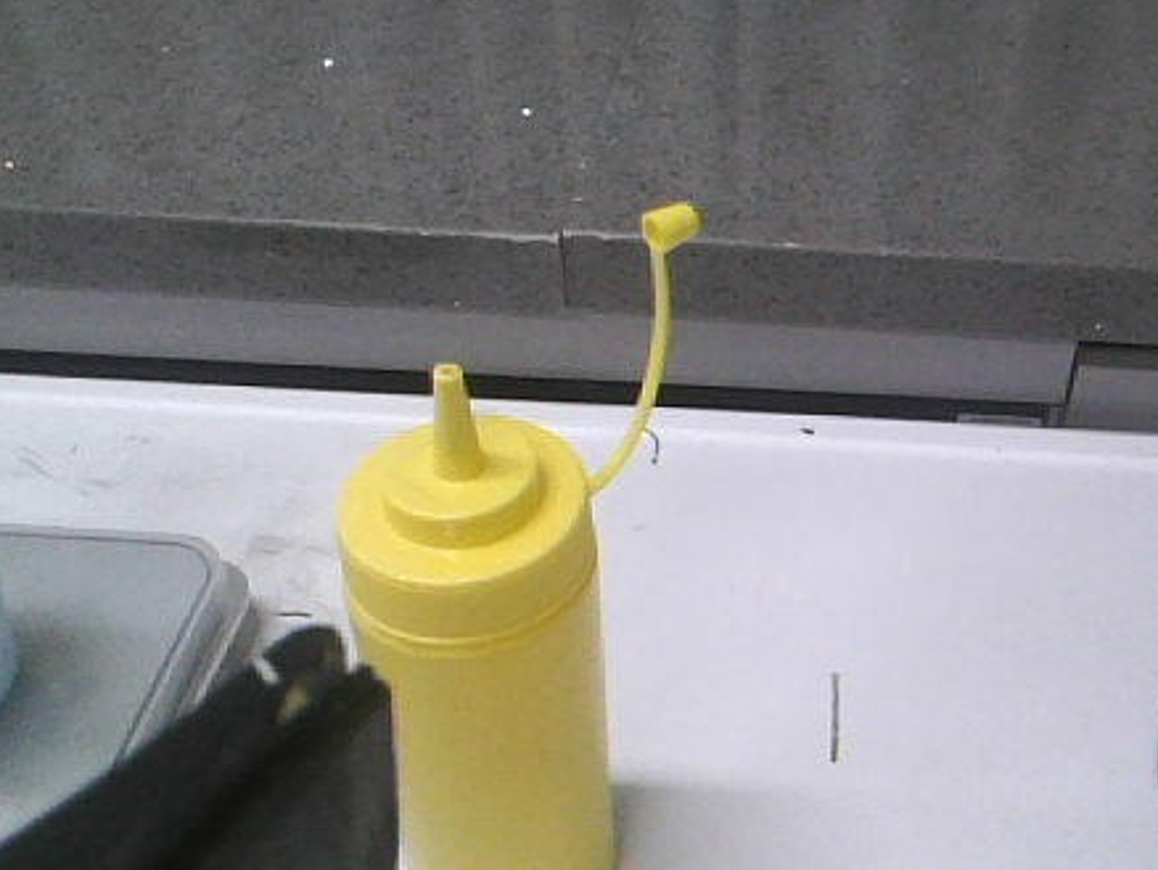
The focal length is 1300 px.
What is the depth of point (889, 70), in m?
0.678
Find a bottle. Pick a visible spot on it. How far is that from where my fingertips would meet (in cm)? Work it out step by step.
Where the fingertips would meet: at (776, 710), depth ~ 11.7 cm
Bottle: at (466, 516), depth ~ 29.7 cm
Ahead = object depth - fingertip depth = 29.7 - 11.7 = 18.0 cm
Right of the fingertips ~ -6.6 cm
Down from the fingertips ~ 0.5 cm
Distance = sqrt(ahead**2 + right**2 + down**2) = sqrt(18.0**2 + (-6.6)**2 + 0.5**2) = 19.2 cm
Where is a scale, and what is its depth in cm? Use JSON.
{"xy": [130, 622], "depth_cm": 44.0}
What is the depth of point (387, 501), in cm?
30.1
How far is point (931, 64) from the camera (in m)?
0.685
